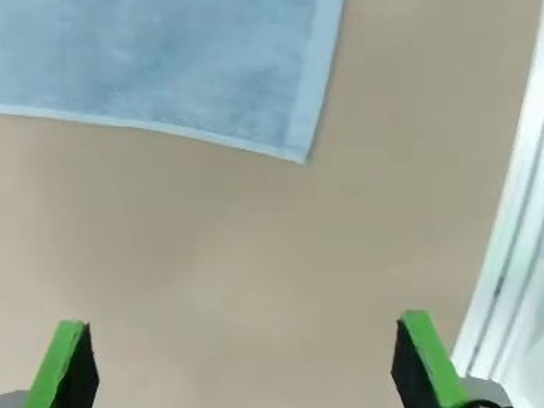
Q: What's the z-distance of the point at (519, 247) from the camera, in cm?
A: 52.7
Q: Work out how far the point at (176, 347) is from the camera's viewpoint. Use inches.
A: 17.5
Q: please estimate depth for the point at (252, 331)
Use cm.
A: 43.1
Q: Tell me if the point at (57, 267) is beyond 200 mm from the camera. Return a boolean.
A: True
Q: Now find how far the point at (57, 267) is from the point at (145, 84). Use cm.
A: 17.8
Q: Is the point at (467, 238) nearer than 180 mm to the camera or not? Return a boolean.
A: False
